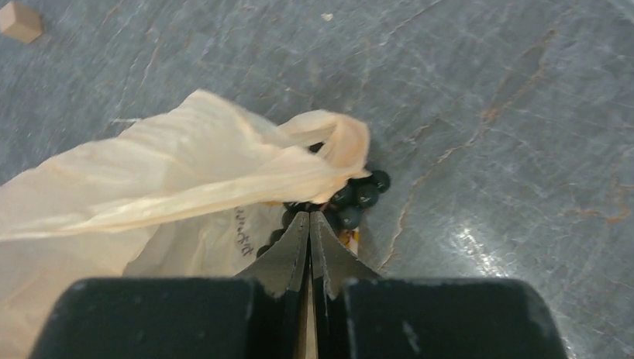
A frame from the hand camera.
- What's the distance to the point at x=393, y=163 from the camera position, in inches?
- Approximately 10.4 inches.
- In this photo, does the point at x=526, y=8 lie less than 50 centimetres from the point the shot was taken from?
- yes
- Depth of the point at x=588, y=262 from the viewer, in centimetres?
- Approximately 21.8 centimetres.
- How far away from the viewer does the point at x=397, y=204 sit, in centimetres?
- Looks like 26.0 centimetres.
